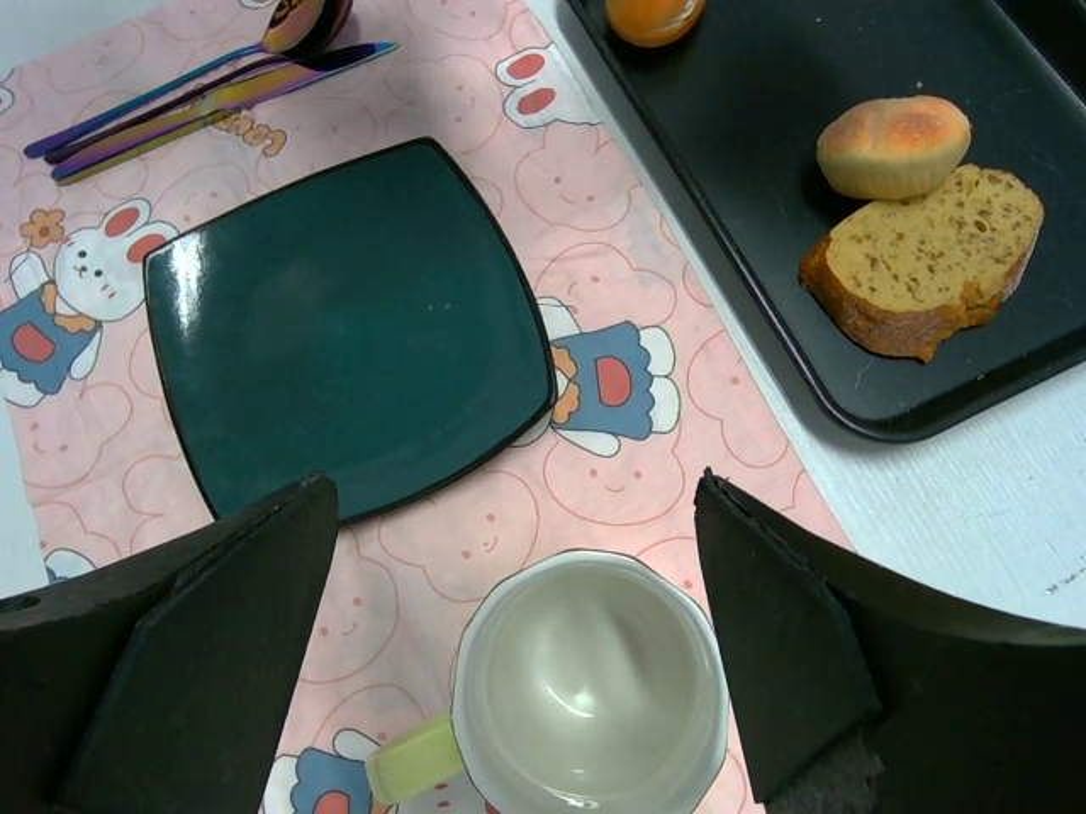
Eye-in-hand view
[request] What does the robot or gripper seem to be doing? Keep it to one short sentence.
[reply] It looks like a table-setting or food-serving task, with the open gripper over a cup.
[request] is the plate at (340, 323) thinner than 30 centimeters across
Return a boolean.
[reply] true
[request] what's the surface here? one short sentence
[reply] A white table partly covered by a pink cloth with cartoon rabbits and smiling clouds.
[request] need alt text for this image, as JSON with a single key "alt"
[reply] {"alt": "Gripper's view of a dark green plate, a white cup, shiny multicolored cutlery and a black tray of bread on a table with a pink cartoon cloth"}
